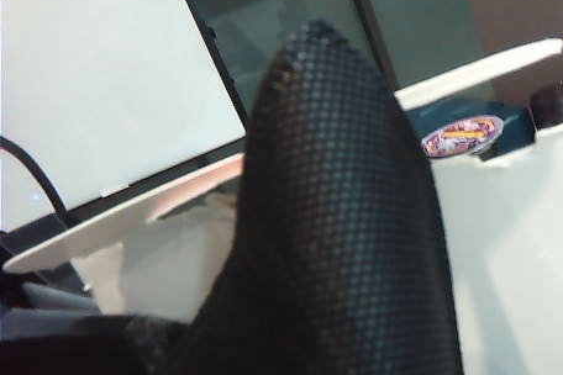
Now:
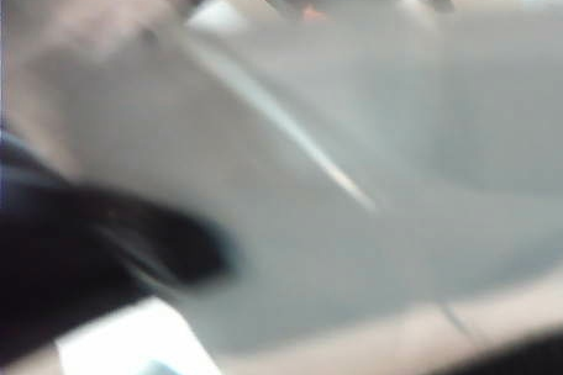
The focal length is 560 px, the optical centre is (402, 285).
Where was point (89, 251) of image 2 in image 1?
moved
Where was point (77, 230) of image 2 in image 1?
moved
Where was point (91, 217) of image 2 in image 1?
moved
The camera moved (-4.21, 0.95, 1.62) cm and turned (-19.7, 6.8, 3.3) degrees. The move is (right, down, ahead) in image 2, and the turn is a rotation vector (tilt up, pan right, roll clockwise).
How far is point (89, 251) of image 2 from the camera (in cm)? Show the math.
In image 1: it moved, so can't triangulate
Depth by eye ≈ 9.2 cm
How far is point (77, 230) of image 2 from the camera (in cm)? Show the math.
In image 1: it moved, so can't triangulate
Depth by eye ≈ 8.9 cm
